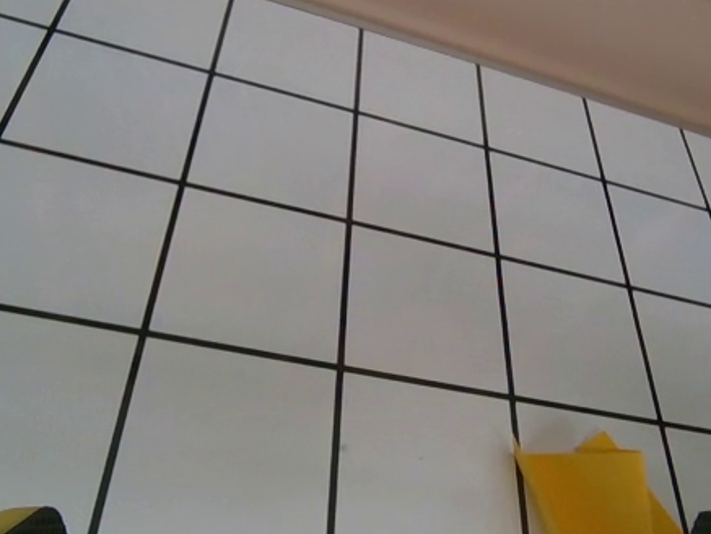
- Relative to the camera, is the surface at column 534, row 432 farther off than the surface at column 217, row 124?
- no
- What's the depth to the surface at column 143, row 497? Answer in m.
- It's about 0.269 m away.
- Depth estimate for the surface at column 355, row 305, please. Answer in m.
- Roughly 0.360 m from the viewpoint.
